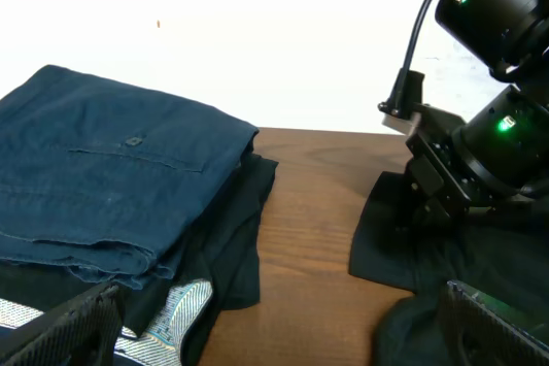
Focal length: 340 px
Report fingertip-to-black fabric near (530, 254) range. A rough figure will do.

371 mm

The dark-blue garment near (93, 163) sits on which side of the fingers, left or right?

left

In the approach direction, what's the distance between the fingertips and the dark-blue garment near (93, 163)? A rough figure will do.

177 mm

